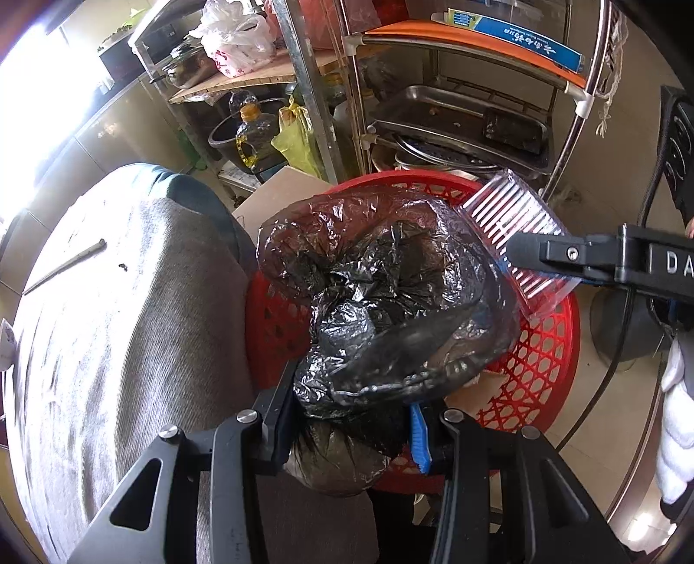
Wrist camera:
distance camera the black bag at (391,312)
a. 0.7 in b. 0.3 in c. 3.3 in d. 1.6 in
c.
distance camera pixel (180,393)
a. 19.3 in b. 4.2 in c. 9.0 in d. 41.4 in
b.
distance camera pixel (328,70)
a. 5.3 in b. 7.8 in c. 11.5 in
c.
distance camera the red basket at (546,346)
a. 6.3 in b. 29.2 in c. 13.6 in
a.
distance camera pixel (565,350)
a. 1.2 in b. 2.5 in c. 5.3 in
c.
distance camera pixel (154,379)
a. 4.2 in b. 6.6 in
a.
